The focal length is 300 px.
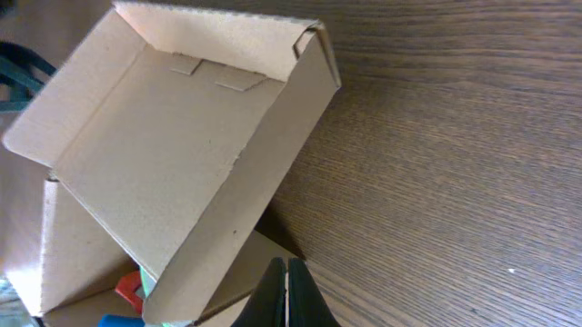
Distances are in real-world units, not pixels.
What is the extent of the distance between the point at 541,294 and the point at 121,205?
0.23m

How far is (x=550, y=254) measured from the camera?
0.14 m

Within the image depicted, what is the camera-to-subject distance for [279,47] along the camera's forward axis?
0.15 metres

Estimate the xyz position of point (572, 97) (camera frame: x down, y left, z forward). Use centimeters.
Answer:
(-2.9, -12.7, 13.1)

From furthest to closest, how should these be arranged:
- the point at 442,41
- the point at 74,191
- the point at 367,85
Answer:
1. the point at 74,191
2. the point at 367,85
3. the point at 442,41

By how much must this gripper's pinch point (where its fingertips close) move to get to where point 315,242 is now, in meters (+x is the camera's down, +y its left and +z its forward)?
(0.022, -0.019, 0.115)

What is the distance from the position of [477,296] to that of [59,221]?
29.7cm

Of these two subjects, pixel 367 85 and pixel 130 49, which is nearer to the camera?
pixel 367 85

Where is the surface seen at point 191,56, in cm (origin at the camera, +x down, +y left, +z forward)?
(-7.9, 7.2, 21.9)

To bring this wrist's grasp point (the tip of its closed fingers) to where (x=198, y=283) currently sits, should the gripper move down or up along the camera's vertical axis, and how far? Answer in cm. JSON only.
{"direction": "down", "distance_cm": 1.8}

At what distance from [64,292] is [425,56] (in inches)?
13.86

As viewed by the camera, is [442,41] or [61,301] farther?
[61,301]

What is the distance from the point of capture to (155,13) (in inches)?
7.86

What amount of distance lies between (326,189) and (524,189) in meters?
0.11

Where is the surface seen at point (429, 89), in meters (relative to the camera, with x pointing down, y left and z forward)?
(-0.041, -0.079, 0.164)

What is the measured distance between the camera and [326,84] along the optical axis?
5.84 inches

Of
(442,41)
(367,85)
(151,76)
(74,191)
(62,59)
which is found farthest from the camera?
(62,59)

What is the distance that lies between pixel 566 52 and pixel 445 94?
1.98 inches

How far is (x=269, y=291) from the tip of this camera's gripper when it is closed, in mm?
26

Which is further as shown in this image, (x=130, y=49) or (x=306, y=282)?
(x=130, y=49)

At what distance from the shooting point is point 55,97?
0.713 ft

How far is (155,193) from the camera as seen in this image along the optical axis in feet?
0.58

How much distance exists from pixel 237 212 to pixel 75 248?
0.706ft

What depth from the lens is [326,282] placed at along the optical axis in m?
0.20

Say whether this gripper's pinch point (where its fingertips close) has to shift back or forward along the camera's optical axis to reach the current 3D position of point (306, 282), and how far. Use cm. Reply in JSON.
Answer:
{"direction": "back", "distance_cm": 2.1}

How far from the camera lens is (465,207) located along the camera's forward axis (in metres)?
0.16

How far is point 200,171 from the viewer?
0.17 metres
